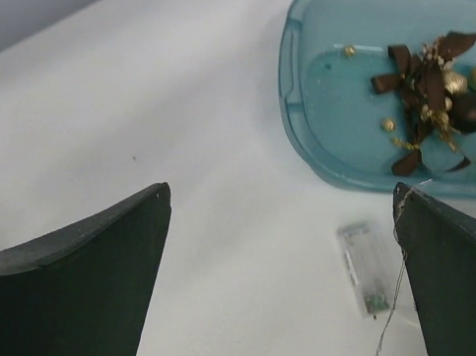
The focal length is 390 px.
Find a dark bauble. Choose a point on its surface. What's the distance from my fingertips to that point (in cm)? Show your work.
Where the fingertips would meet: at (280, 192), depth: about 14.9 cm
Dark bauble: at (470, 112), depth: about 42.1 cm
Ahead = object depth - fingertip depth = 42.1 - 14.9 = 27.2 cm
Right of the fingertips: about 20.7 cm
Down from the fingertips: about -5.7 cm
Total distance = sqrt(ahead^2 + right^2 + down^2) = sqrt(27.2^2 + 20.7^2 + (-5.7)^2) = 34.7 cm
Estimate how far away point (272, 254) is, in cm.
36.1
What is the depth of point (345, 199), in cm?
39.6
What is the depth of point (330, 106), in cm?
44.5
